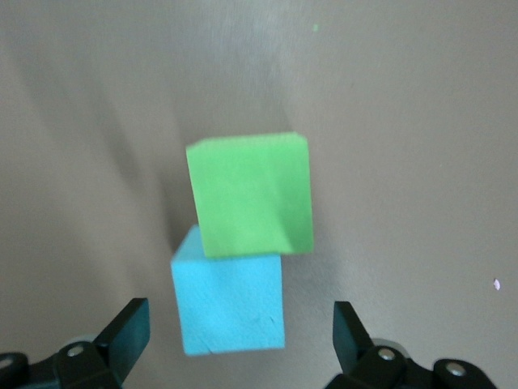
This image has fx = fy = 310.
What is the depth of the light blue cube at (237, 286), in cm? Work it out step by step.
Actual size ≈ 5.8 cm
Edges: (175, 292), (282, 283)
Size in the image = √((282 − 175)² + (292 − 283)²) = 107 px
Distance = focal length × actual size / size in the image = 310 × 5.8 / 107 = 16.8 cm
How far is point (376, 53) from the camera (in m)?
0.201
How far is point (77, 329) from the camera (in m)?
0.242
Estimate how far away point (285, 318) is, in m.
0.247
